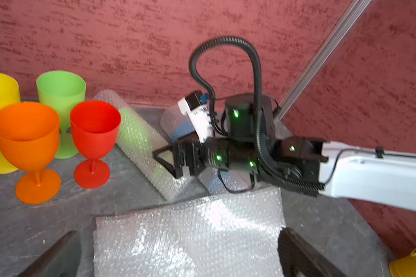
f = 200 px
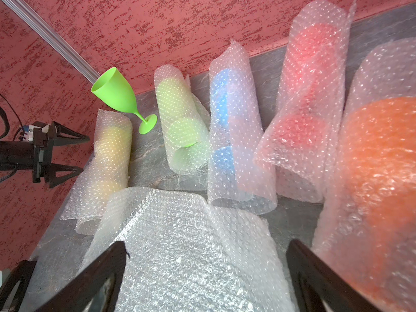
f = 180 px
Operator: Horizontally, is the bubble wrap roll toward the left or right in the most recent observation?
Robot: left
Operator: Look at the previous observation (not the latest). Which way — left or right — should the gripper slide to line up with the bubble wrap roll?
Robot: left
